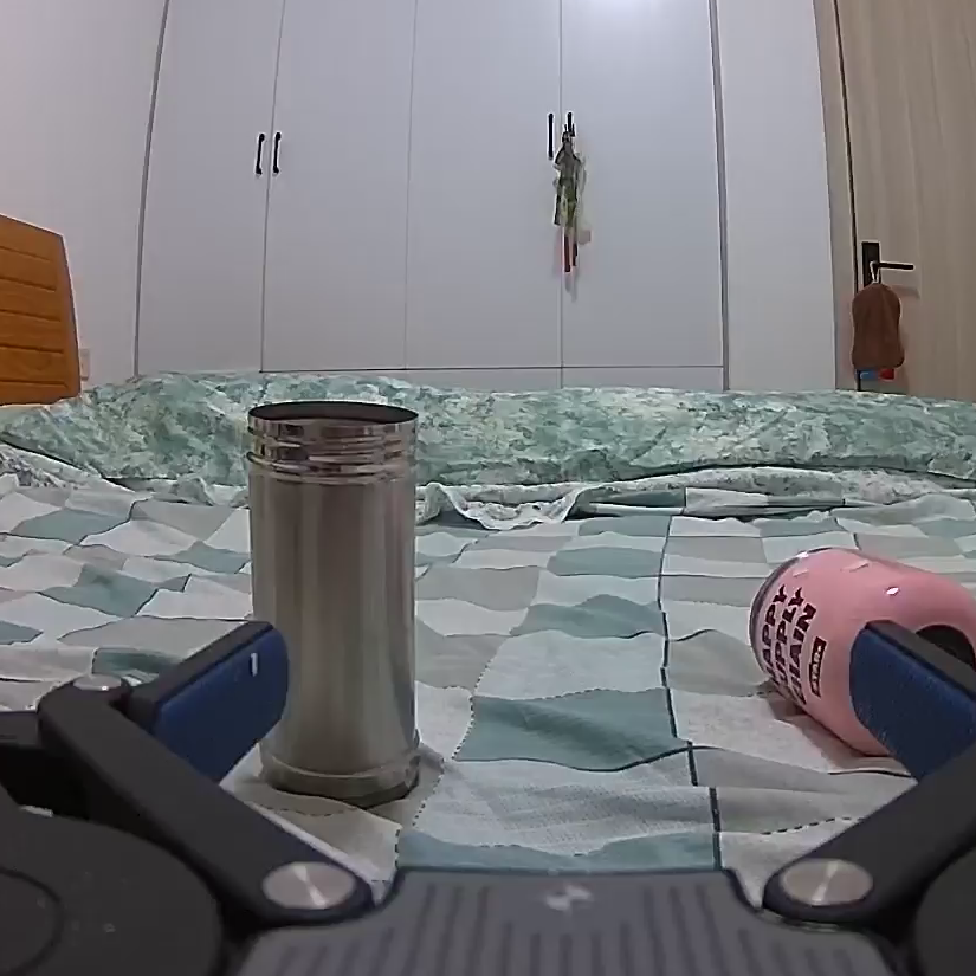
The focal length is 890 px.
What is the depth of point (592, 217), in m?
2.32
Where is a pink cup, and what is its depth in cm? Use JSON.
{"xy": [814, 606], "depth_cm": 36.2}
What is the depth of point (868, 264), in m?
2.28
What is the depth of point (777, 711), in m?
0.38
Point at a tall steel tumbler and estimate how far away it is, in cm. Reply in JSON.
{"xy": [328, 467], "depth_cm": 28.4}
